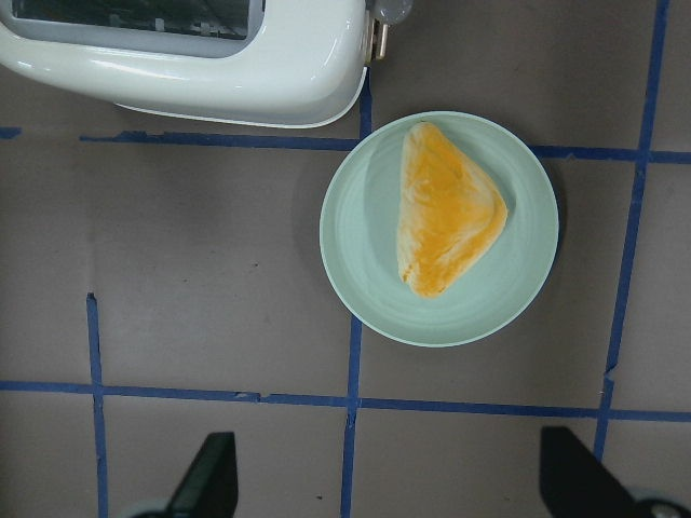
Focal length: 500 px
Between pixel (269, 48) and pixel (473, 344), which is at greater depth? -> Pixel (473, 344)
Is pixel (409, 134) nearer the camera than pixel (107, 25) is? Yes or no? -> No
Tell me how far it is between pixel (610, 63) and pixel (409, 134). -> 17.7 cm
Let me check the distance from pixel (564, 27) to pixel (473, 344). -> 27.9 cm
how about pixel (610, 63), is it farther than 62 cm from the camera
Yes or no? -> No
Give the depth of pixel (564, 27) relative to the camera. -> 40.4 cm
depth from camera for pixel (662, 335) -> 45.0 cm
